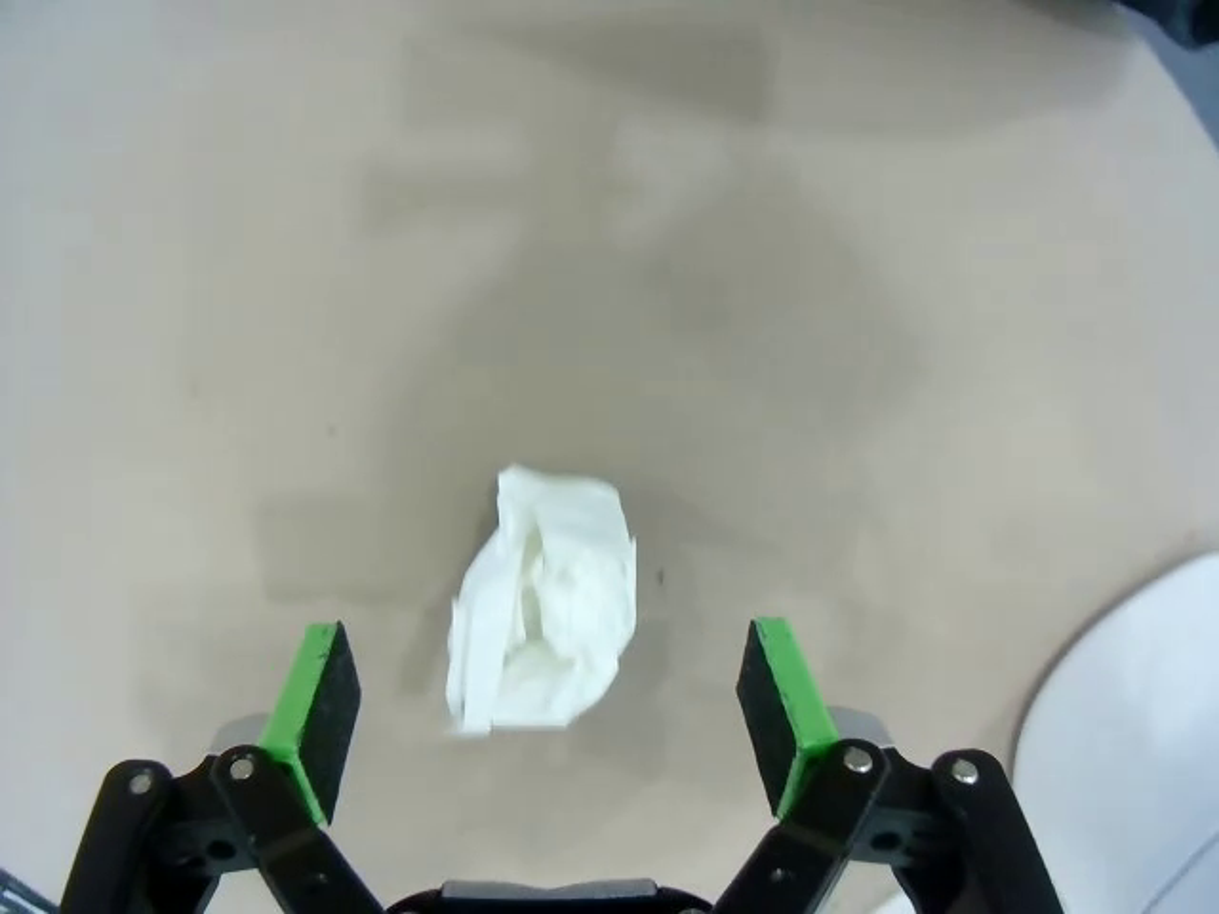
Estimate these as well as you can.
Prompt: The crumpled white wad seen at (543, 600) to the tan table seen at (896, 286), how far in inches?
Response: 4.3 inches or so.

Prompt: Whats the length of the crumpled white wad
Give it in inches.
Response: Maybe 2.4 inches.

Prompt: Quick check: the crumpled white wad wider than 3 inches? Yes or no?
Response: no

